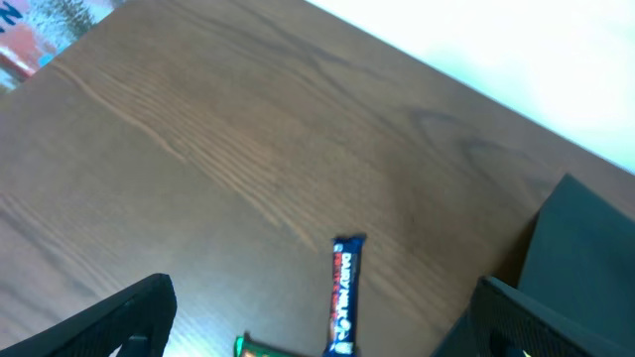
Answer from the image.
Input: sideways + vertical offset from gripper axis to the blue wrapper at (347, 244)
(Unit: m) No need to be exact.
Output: 0.03 m right, 0.18 m down
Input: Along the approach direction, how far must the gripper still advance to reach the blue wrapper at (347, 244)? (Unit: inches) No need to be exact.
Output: roughly 10 in
